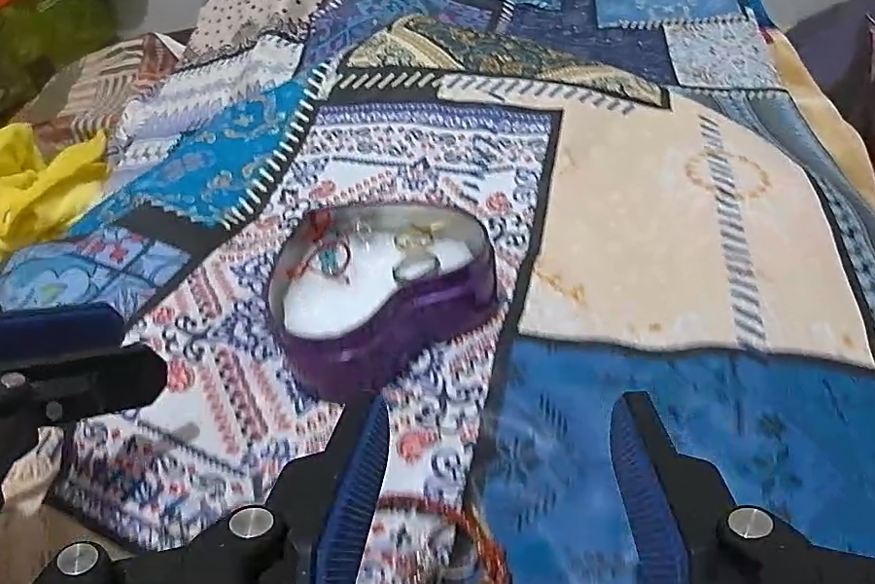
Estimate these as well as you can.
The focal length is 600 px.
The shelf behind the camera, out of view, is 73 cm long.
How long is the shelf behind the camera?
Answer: The shelf is 73 cm long.
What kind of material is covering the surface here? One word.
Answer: Fabric
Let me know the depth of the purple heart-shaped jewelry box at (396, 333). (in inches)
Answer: 9.2
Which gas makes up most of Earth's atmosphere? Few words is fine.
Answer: Nitrogen gas
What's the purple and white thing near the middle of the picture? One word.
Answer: Box
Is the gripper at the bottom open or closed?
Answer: The gripper is open.
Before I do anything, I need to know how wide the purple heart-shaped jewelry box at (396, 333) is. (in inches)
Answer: 3.8
